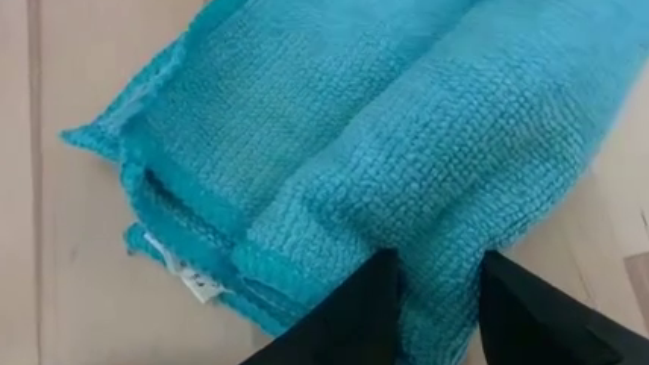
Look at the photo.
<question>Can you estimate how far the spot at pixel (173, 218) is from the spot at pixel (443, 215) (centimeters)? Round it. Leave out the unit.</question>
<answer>6</answer>
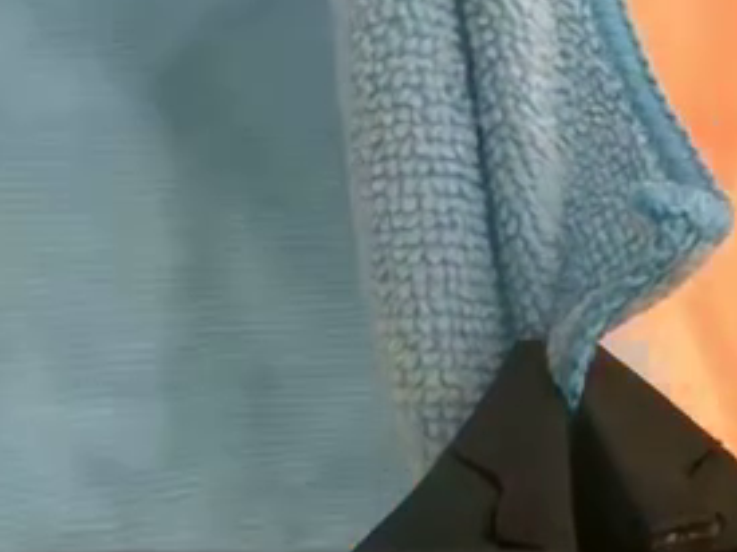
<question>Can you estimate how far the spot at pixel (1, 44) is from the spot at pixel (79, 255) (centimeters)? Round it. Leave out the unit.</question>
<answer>4</answer>
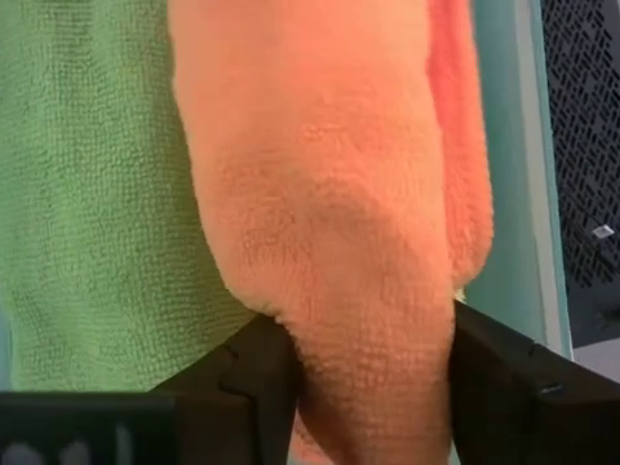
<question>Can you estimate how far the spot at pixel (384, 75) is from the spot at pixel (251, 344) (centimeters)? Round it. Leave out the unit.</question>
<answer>6</answer>
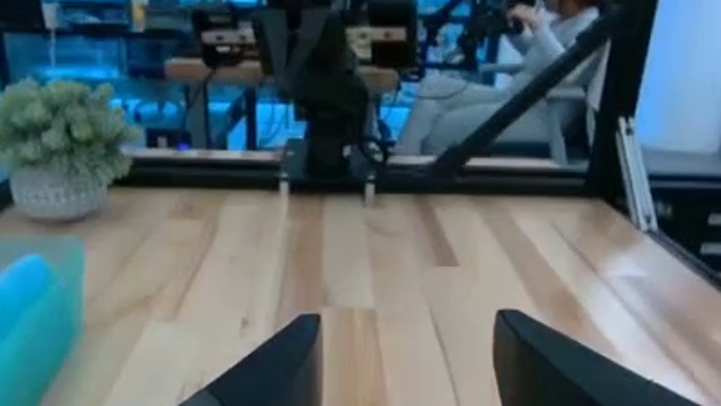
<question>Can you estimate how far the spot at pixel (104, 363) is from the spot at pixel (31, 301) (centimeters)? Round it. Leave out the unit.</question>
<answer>6</answer>
